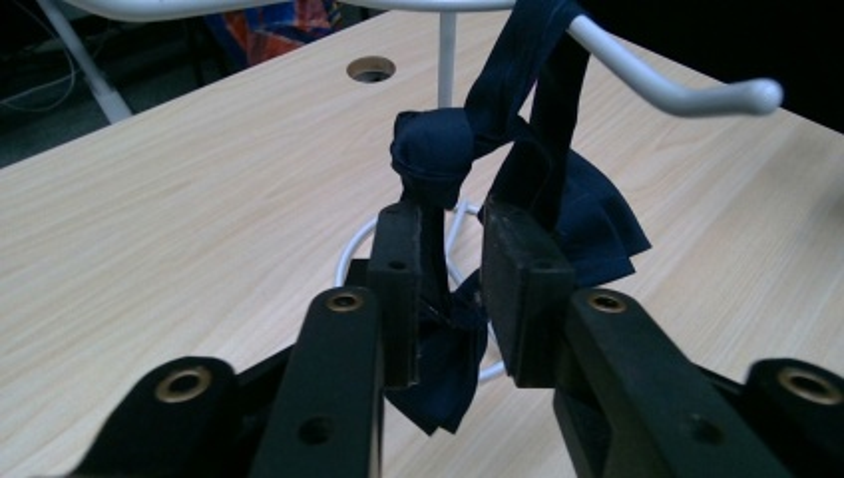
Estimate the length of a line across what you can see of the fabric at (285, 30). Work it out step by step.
Actual span ≈ 25.5 cm
Endpoints: (219, 42), (335, 22)
Apparent span = √((335 - 219)² + (42 - 22)²) = 118 px
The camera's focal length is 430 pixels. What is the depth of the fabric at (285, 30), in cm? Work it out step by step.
Depth = focal length · actual span / apparent span = 430 · 25.5 / 118 = 92.9 cm
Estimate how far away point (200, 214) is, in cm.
31.6
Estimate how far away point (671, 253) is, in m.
0.30
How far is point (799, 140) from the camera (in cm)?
37.9
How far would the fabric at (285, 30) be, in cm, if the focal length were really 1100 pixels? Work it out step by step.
Depth = focal length · actual span / apparent span = 1100 · 25.5 / 118 = 237.7 cm
